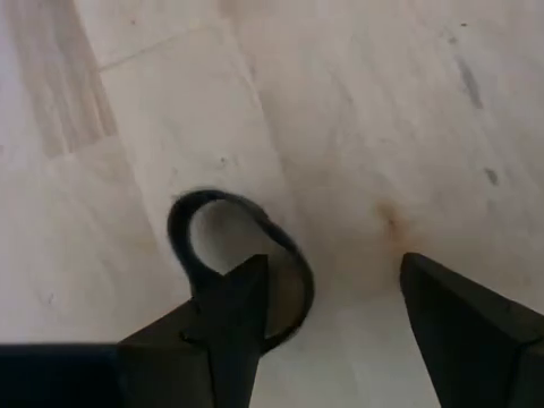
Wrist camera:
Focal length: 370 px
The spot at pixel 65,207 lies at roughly 12 cm from the camera.
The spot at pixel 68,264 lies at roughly 12 cm from the camera.
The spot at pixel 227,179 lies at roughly 11 cm from the camera.
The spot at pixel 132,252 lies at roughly 12 cm from the camera.
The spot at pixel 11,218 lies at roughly 13 cm from the camera.
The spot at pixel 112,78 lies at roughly 12 cm from the camera.
